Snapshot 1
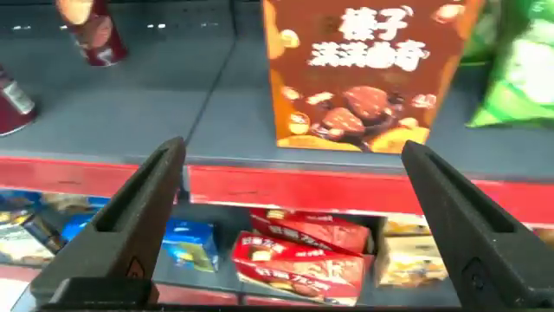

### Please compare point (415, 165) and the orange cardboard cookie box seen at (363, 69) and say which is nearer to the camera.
point (415, 165)

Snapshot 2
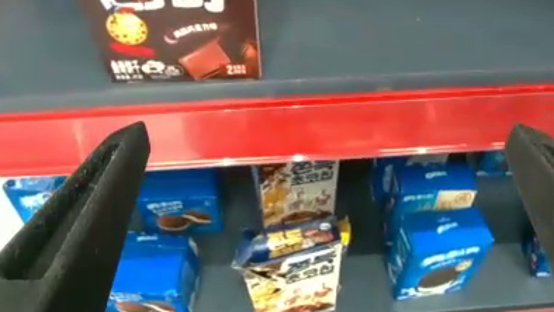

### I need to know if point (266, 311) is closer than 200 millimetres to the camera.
no

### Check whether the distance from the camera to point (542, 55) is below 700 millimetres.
yes

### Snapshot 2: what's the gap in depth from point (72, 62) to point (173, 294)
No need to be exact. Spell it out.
two hundred fifty-six millimetres

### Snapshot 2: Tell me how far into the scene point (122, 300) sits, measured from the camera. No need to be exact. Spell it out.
five hundred sixty-three millimetres

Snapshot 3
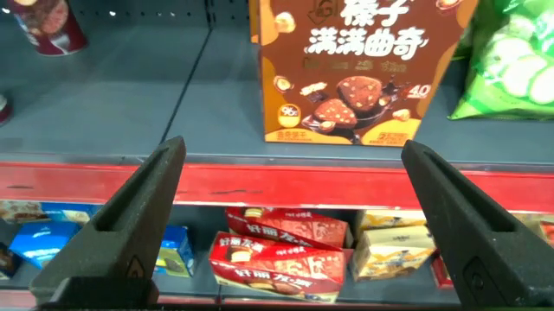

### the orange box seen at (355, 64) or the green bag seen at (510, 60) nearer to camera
the orange box

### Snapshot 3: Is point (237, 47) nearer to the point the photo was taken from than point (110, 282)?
no

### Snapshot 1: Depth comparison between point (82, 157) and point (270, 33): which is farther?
point (82, 157)

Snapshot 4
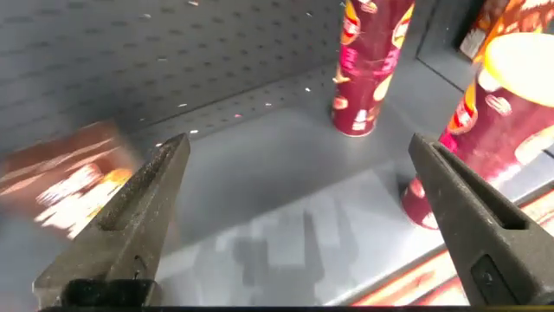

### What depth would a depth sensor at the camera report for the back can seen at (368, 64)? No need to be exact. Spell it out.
three hundred twenty-two millimetres

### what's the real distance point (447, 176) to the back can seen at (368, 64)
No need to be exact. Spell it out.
two hundred fifty-seven millimetres

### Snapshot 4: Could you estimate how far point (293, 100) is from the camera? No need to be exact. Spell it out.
four hundred fifty-nine millimetres

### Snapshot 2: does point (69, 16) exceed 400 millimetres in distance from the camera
no

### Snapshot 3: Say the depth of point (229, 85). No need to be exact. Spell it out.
three hundred fifty millimetres

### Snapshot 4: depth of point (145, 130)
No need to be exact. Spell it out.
three hundred eighty millimetres

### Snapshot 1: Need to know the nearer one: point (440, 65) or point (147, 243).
point (147, 243)

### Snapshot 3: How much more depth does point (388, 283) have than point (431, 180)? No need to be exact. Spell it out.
five hundred four millimetres

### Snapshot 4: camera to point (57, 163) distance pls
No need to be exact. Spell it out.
two hundred eight millimetres

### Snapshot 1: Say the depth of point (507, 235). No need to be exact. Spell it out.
seventy-four millimetres

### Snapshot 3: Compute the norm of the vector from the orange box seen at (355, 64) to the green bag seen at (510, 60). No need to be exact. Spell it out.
one hundred seventy-eight millimetres

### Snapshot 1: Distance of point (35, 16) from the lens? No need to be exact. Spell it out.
five hundred one millimetres

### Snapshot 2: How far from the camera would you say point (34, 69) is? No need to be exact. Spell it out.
two hundred eighty-two millimetres

